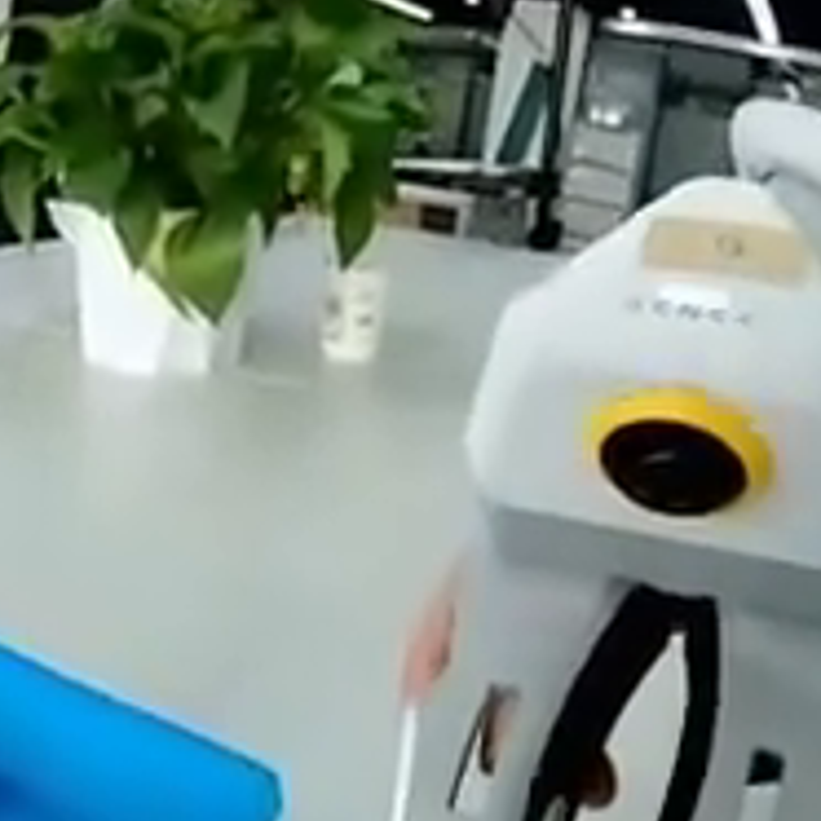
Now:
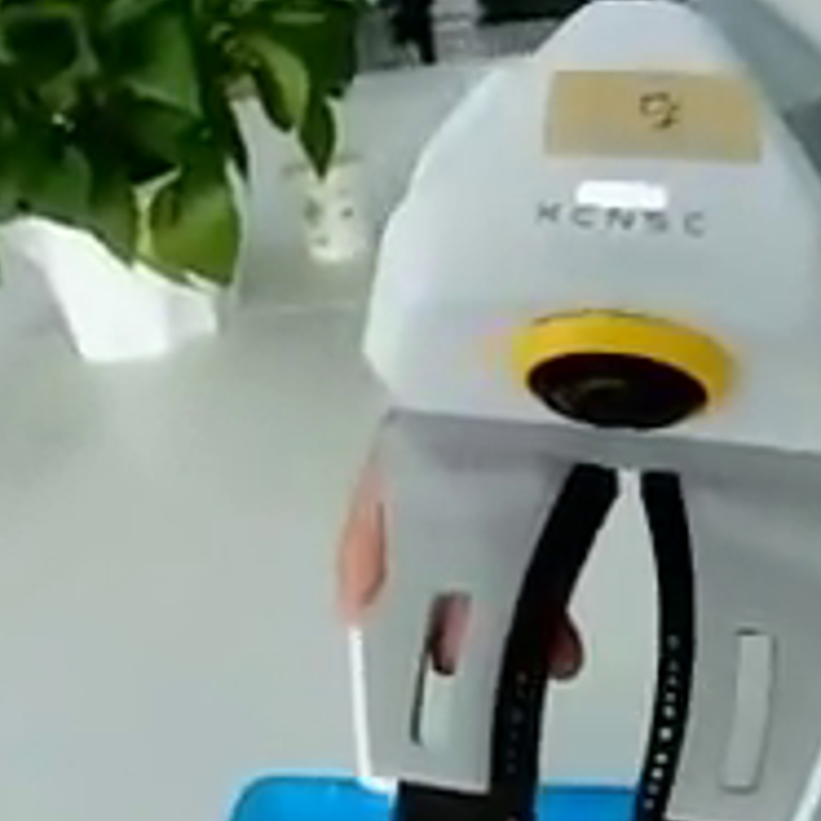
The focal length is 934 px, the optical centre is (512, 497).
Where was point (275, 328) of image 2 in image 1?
[262, 393]
